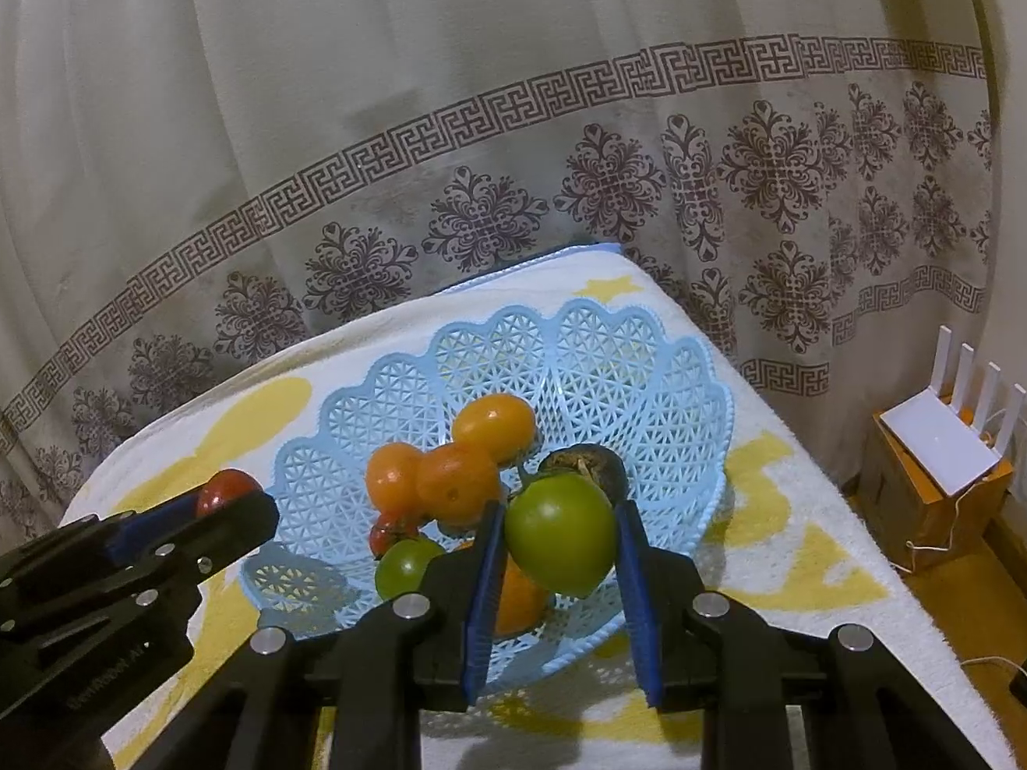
<question>If the robot turns its camera a little to the right, does the white router move toward the middle of the view?</question>
<answer>yes</answer>
<question>If the white router had been mistakenly moved to exactly where the green tomato near <559, 527> is, which way would it need to go back in the image, right or left?</question>
<answer>right</answer>
